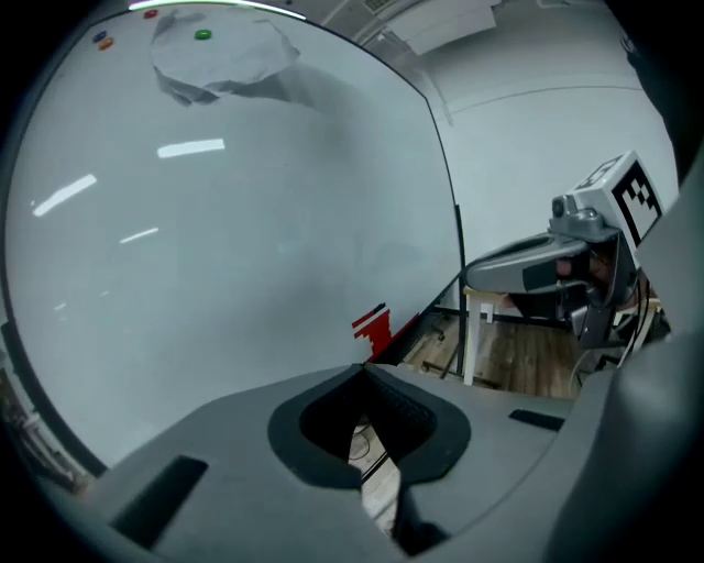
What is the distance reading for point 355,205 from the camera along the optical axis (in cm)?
28.1

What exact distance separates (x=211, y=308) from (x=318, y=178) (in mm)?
230

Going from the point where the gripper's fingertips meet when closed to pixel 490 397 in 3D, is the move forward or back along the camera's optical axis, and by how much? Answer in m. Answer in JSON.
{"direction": "back", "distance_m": 0.060}

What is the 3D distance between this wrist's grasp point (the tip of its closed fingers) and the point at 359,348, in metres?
0.209

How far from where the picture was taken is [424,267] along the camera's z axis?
1.517 ft

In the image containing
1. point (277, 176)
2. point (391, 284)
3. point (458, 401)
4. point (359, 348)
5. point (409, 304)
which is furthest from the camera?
point (409, 304)

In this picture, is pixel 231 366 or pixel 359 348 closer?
pixel 231 366

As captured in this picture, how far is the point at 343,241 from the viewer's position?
10.59 inches

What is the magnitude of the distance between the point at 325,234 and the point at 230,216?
13.1 centimetres

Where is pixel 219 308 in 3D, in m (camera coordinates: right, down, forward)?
(-0.155, 0.030, 0.157)

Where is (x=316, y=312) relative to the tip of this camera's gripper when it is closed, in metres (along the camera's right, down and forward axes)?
(-0.067, -0.007, 0.133)

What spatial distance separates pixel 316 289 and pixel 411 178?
405 mm

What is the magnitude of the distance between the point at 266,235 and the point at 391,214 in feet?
0.866

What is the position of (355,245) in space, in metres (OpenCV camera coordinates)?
(0.000, -0.064, 0.286)

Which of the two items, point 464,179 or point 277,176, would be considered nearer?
point 277,176

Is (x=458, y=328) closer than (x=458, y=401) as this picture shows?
No

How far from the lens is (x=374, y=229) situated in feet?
1.038

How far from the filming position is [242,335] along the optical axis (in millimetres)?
175

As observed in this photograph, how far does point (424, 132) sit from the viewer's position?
0.475 metres

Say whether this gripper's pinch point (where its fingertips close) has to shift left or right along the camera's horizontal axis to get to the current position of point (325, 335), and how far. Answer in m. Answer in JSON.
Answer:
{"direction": "left", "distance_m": 0.057}

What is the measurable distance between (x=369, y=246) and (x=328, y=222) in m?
0.094

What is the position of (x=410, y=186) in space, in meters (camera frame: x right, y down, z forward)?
(0.149, -0.260, 0.403)

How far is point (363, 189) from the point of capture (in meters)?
0.292

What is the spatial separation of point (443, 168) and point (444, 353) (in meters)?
1.326

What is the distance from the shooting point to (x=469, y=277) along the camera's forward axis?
142 mm

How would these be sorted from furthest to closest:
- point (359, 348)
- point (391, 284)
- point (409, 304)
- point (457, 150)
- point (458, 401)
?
point (457, 150), point (409, 304), point (391, 284), point (359, 348), point (458, 401)

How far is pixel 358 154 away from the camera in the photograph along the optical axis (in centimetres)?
27.8
